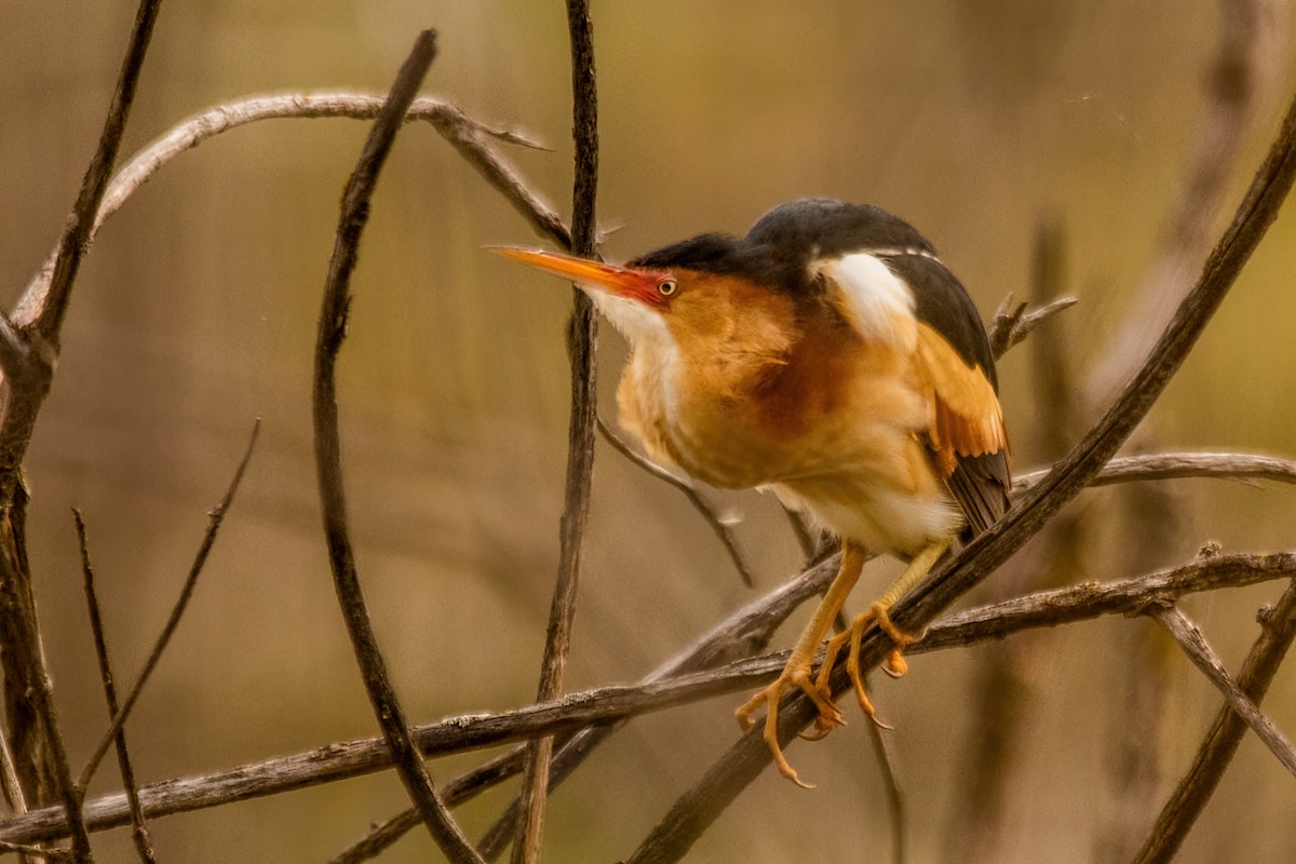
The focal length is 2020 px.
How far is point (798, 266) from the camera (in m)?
0.831
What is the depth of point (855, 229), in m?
0.863
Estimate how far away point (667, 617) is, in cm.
96.1
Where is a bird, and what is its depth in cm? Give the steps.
Position in the image: (817, 401)
Edge pixels: (718, 234), (909, 638)
Apparent span = √((909 − 718)² + (638 − 234)²) = 447 px
True span ≈ 18.5 cm
Distance from the camera = focal length × true span ÷ apparent span = 2020 × 18.5 ÷ 447 = 83.6 cm
